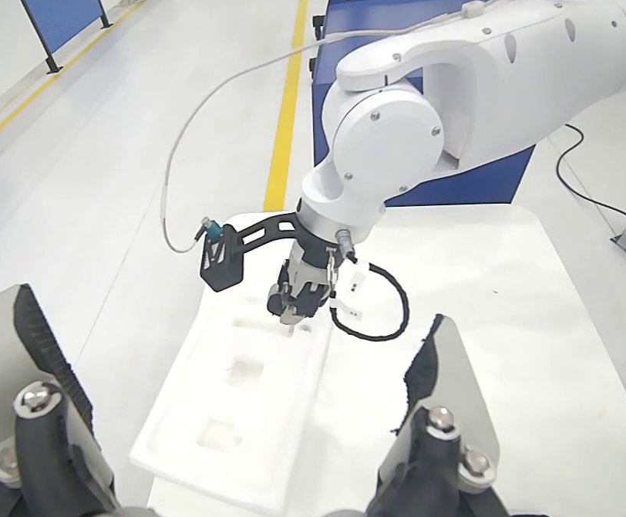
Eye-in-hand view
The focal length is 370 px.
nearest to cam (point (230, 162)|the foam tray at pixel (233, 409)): foam tray at pixel (233, 409)
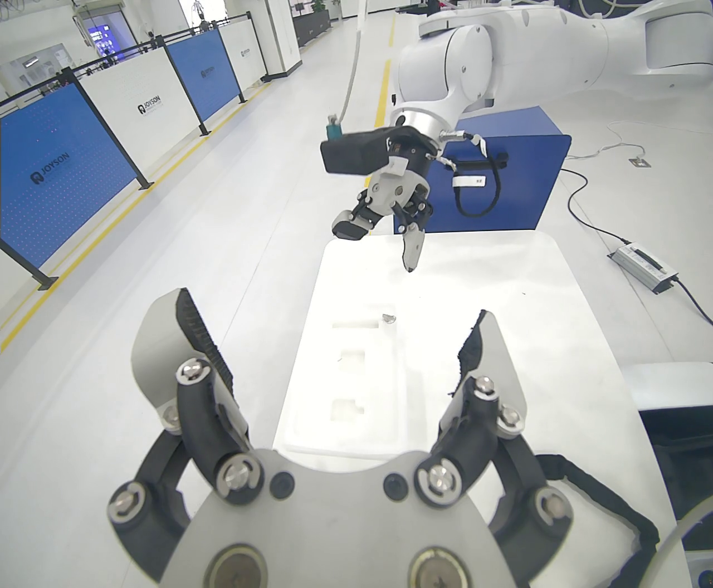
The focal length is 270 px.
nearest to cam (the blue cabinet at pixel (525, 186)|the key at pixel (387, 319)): key
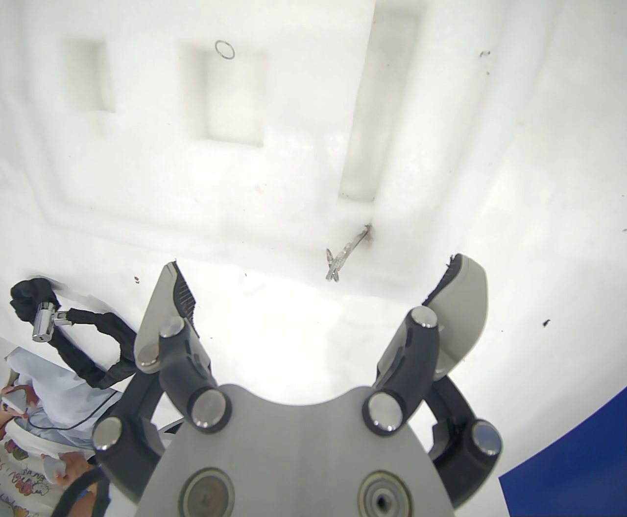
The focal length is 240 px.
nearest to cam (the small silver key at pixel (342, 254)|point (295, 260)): small silver key at pixel (342, 254)
